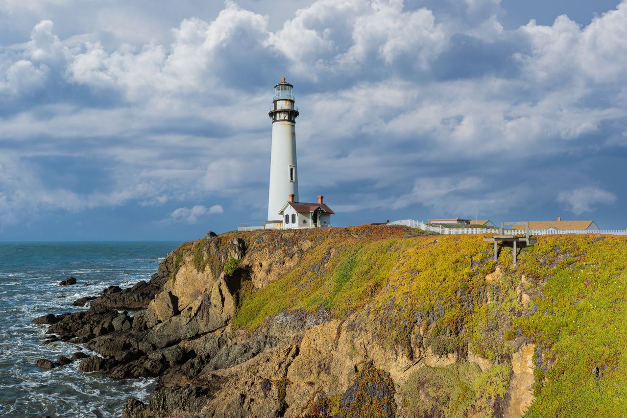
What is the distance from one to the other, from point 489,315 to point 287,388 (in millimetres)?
10229

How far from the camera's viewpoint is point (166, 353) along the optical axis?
1142 inches

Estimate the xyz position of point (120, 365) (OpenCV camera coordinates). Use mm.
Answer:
(-12789, 10400, 27797)

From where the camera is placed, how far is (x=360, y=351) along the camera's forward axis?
1973cm

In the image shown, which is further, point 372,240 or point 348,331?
point 372,240

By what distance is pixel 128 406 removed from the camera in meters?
21.7

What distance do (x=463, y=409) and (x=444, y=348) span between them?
2.58 meters

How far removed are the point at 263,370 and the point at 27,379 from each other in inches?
630

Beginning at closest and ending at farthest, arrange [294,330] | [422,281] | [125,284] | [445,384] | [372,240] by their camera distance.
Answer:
[445,384] < [422,281] < [294,330] < [372,240] < [125,284]

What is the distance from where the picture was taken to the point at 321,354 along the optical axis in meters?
21.5

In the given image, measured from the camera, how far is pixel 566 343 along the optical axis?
15820 millimetres

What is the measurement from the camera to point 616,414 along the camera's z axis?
1297 cm

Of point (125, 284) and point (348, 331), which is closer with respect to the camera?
point (348, 331)

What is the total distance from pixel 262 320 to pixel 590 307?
1956cm

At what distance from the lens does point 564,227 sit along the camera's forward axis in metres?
38.5

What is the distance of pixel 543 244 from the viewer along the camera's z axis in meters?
20.6

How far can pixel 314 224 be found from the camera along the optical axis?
48094mm

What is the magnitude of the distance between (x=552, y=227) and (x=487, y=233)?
17276 mm

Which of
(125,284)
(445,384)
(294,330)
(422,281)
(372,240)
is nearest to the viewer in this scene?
(445,384)

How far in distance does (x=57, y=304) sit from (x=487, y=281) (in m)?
47.4

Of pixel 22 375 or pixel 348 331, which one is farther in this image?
pixel 22 375

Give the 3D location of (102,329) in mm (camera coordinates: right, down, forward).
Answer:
(-18074, 10286, 35906)

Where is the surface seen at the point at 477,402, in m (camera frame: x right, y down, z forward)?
(6.37, 7.50, 16.25)
